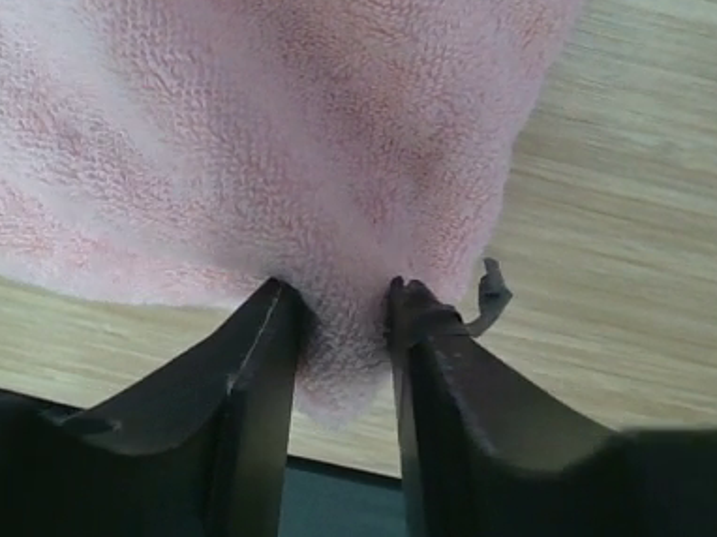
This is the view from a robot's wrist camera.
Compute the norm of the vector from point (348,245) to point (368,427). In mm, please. I get 102 mm.
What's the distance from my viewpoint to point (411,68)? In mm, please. Roughly 154 mm.
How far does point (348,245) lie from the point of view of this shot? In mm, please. That's 150 mm.
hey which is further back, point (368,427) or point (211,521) Point (368,427) is further away.
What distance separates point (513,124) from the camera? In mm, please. It's roughly 167 mm from the lens.
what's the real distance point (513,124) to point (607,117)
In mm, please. Straight line: 24 mm.
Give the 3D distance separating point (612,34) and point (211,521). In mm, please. I get 135 mm.
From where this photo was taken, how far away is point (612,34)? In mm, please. It's about 160 mm away.
